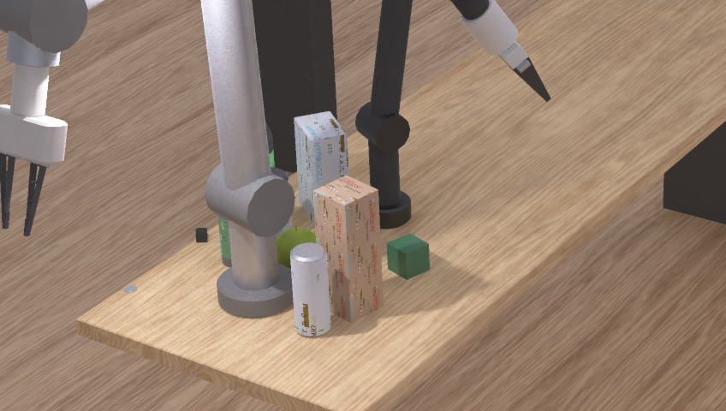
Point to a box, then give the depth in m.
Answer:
[350,246], 3.038 m

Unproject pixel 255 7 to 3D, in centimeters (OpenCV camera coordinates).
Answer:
(-25.5, -47.0, 495.6)

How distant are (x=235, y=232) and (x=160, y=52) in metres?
2.775

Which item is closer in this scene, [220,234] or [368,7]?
[220,234]

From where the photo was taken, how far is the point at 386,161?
3.305 m

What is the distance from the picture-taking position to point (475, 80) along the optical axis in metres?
3.835

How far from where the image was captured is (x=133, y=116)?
5438 millimetres

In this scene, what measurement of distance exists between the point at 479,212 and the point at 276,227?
441 millimetres

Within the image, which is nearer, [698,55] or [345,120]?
[698,55]

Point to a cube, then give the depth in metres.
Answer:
(407, 256), 3.185 metres

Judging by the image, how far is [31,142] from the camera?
274.9 cm

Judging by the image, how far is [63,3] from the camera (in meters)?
2.713

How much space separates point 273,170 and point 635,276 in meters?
1.533

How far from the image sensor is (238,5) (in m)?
2.903

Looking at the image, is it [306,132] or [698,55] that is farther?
[698,55]

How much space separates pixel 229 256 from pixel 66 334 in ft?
4.359

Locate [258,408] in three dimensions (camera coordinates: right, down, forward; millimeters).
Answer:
(-211, 409, 4203)

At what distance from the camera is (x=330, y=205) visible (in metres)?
3.027

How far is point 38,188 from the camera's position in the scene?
9.121 feet
